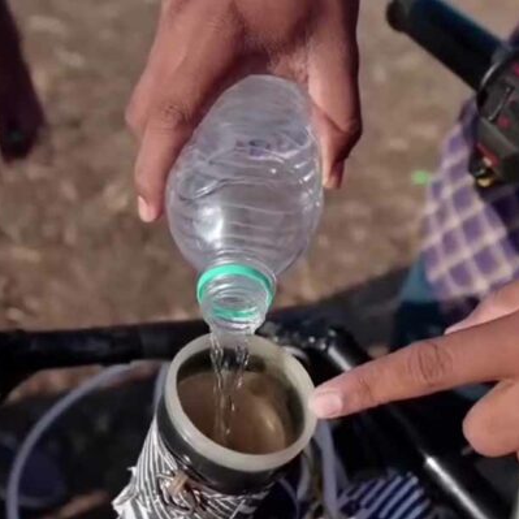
Which one is less deep in the scene, the green bottle ring seen at x=239, y=273 or the clear plastic water bottle seen at x=247, y=198?
the green bottle ring
how about the white cable seen at x=25, y=455, is it farther than 20 inches from the camera
yep
Tell me how far it is between the green bottle ring seen at x=239, y=273 and the clear plastic water bottle seen at x=247, y=198.
5.1 inches
How far off is the surface at x=362, y=500 from whoever took this picture?
33.1 inches
Could you estimate how far the surface at x=269, y=0 is from the camera?
33.3 inches
